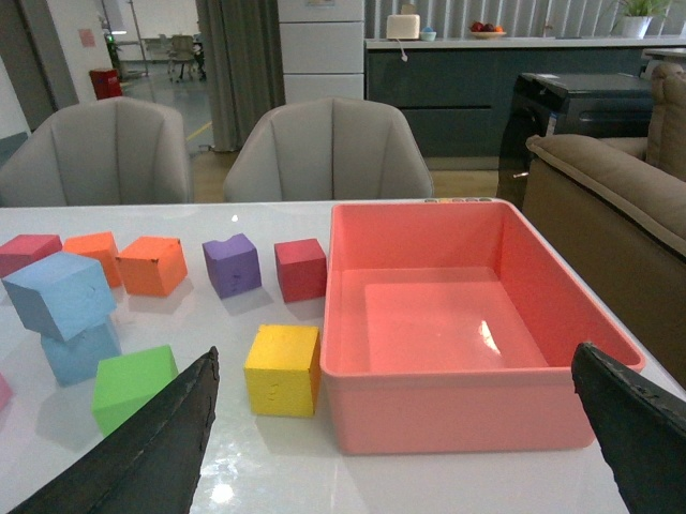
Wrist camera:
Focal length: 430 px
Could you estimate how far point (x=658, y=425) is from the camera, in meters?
0.074 m
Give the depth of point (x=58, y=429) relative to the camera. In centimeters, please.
40.0 cm
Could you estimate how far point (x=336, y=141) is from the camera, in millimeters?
1031 mm
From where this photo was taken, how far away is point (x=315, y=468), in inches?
14.2 in
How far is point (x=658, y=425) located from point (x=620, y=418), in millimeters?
9 mm
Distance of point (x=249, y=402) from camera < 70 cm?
yes
